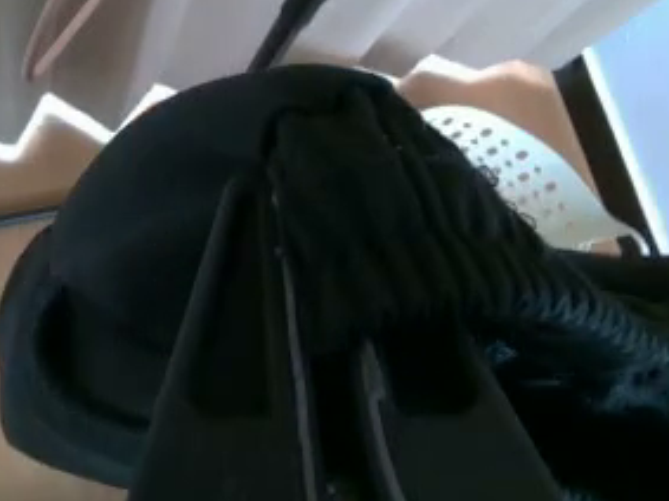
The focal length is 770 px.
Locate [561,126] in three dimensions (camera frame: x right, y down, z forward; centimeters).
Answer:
(48.0, -27.0, 172.6)

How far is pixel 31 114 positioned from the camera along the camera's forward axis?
1.211 m

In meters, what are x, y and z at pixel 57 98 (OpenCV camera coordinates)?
(-0.470, -0.258, 1.256)

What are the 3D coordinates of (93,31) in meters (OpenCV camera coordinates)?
(-0.338, -0.305, 1.036)

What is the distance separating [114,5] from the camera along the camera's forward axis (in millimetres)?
963

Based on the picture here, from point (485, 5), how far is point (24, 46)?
78.6 cm

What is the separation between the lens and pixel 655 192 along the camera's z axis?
1.595 metres

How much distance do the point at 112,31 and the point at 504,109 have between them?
0.936 m

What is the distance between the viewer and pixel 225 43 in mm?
1176

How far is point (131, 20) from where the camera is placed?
38.59 inches

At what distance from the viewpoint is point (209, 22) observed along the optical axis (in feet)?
3.718

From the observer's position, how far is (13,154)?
1249 mm

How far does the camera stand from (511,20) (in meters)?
1.450

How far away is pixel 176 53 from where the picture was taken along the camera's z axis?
123.5 cm
